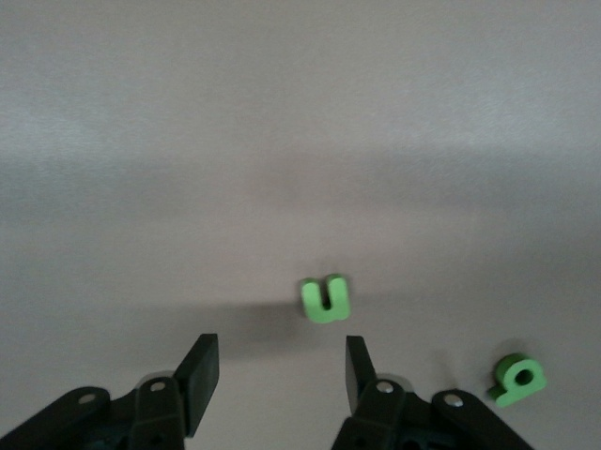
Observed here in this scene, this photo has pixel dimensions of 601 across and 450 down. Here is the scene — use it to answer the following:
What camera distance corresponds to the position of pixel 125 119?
0.17 m

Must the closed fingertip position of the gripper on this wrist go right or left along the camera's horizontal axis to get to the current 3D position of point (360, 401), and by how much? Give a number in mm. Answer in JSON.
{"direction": "right", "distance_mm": 27}

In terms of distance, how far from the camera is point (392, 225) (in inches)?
7.62

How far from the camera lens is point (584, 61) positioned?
0.18 meters

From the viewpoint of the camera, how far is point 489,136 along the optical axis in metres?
0.19

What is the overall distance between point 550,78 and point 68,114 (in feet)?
0.79

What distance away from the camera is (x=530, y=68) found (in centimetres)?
18.2

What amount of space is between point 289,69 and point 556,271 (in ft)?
0.60

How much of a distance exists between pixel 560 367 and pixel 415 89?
188mm

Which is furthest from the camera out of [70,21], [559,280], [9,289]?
[559,280]

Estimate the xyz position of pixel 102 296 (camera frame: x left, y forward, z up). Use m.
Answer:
(0.105, 0.190, -0.036)

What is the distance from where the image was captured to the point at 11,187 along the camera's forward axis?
17.6cm

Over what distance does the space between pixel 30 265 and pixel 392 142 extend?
0.639ft

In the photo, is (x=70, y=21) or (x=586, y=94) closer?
(x=70, y=21)

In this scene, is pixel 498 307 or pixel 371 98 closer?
pixel 371 98

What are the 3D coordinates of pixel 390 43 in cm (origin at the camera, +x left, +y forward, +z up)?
(-4.2, 17.5, 9.0)

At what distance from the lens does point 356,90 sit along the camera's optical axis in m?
0.18

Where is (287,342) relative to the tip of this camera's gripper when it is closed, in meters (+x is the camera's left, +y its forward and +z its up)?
(-0.002, 0.039, -0.001)

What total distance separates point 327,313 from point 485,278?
92 millimetres

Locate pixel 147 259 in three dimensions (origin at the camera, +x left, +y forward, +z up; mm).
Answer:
(80, 188, -16)

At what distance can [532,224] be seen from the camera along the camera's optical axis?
19.9cm

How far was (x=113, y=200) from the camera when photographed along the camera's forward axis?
18.1cm

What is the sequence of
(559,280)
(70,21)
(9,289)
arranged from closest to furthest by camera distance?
(70,21), (9,289), (559,280)

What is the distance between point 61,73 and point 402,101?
163 millimetres

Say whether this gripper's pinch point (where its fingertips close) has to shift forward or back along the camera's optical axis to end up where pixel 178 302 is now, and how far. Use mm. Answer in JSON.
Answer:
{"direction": "forward", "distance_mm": 29}

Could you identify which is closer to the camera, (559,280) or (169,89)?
(169,89)

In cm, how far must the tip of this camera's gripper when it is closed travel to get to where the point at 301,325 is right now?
3.9
